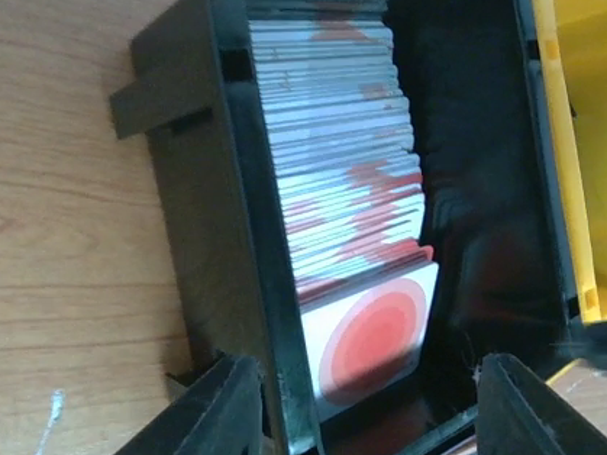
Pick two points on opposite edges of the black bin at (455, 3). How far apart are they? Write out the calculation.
Physical size ~ 12.9 cm
Edge pixels: (168, 230), (553, 169)
Size in pixels = sqrt((553 - 168)**2 + (230 - 169)**2) = 390 px
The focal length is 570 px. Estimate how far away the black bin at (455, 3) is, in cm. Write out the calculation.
Distance = focal length * physical size / size in pixels = 570 * 12.9 / 390 = 18.9 cm
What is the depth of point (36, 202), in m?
0.165
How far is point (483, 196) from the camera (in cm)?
21.4
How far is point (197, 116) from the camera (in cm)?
14.2
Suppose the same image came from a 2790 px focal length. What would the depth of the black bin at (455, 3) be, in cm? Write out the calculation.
Distance = focal length * physical size / size in pixels = 2790 * 12.9 / 390 = 92.3 cm
